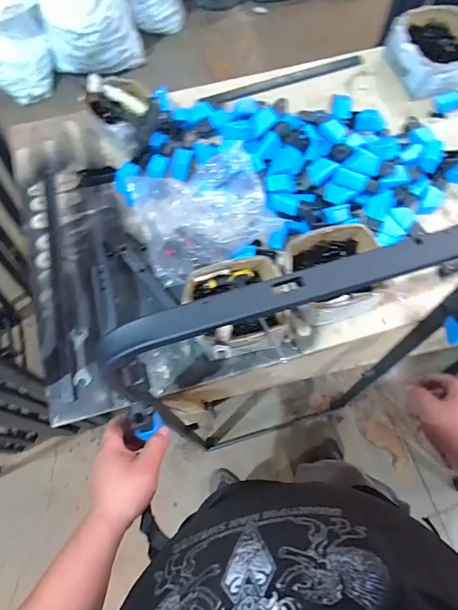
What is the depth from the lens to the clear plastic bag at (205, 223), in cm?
67.9
